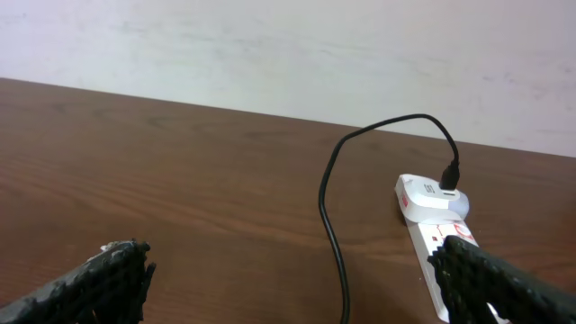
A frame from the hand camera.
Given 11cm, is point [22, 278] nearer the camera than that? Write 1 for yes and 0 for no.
0
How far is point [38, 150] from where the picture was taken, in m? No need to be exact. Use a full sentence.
Relative to the camera, point [38, 150] sits at a depth of 0.44m.
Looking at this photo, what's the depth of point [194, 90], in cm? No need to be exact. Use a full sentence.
In this image, the depth of point [194, 90] is roughly 62cm.
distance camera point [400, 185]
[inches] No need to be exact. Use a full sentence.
From the lens, point [400, 185] is about 14in away.
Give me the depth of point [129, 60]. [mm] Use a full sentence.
Along the camera's viewing axis, point [129, 60] is 604mm out.
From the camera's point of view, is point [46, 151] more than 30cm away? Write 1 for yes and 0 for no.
1
